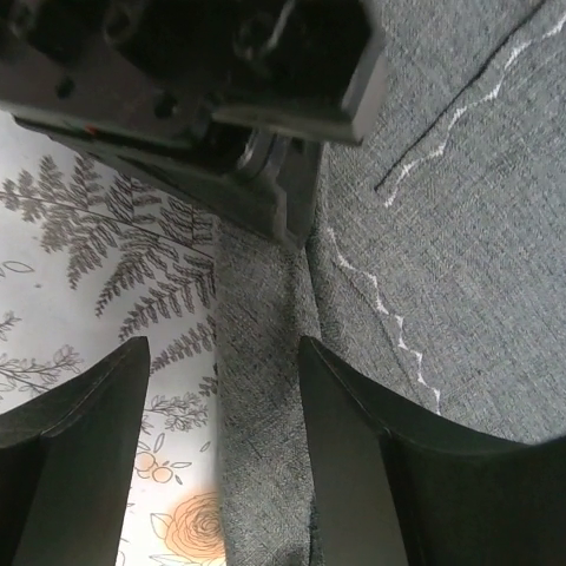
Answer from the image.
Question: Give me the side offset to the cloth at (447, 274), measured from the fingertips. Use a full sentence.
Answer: Compared with the fingertips, the cloth at (447, 274) sits off to the side by 8.5 centimetres right.

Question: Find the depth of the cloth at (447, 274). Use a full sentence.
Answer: In camera coordinates, the cloth at (447, 274) has a depth of 17.6 centimetres.

